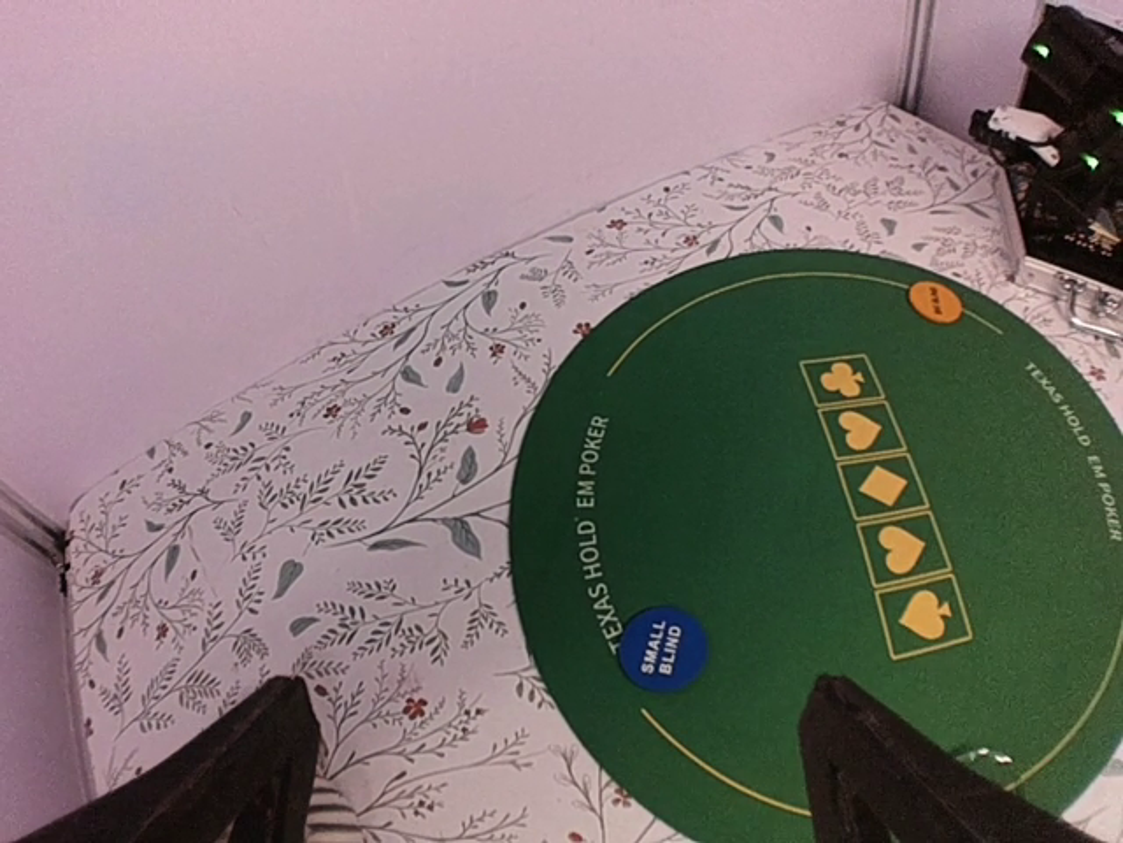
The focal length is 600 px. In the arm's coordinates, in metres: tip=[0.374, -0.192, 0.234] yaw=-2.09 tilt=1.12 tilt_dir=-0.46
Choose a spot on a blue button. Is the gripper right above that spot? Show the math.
Blue button: at (664, 648)
Spot straight below the gripper: (613, 783)
Gap right in the image ≈ 0.030 m
Gap up in the image ≈ 0.072 m
Image right, in the arm's axes = (cos(yaw), sin(yaw)) = (cos(-2.09), sin(-2.09)) = (-0.496, -0.868)
Image up, in the arm's axes = (-sin(yaw), cos(yaw)) = (0.868, -0.496)
Move = gap right · image right + gap up · image up = 0.030 · (-0.496, -0.868) + 0.072 · (0.868, -0.496) = (0.048, -0.062) m
New position = tip + move = (0.374, -0.192) + (0.048, -0.062) = (0.422, -0.254) m
Length of the move = √(0.048² + (-0.062)²) = 0.078 m
Lined up (within 0.02 m)? 0.078 ≥ 0.02, so no
